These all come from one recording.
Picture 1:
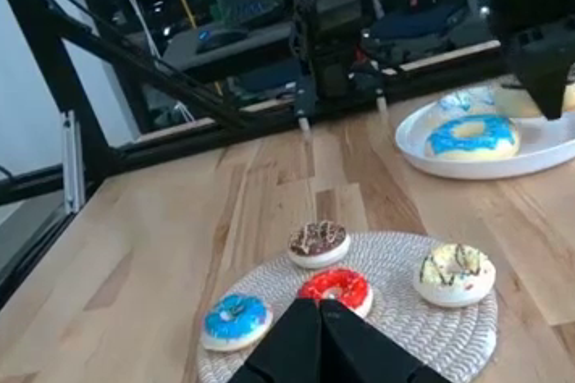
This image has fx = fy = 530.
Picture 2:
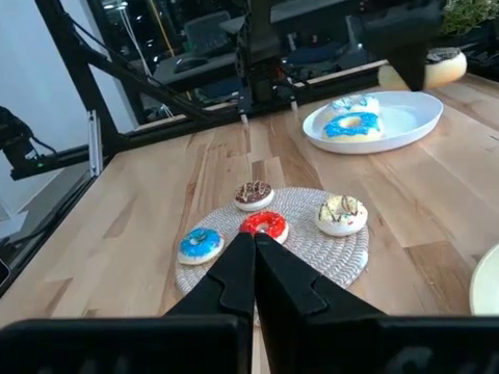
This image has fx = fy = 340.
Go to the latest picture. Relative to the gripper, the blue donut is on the right.
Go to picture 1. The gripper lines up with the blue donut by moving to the right.
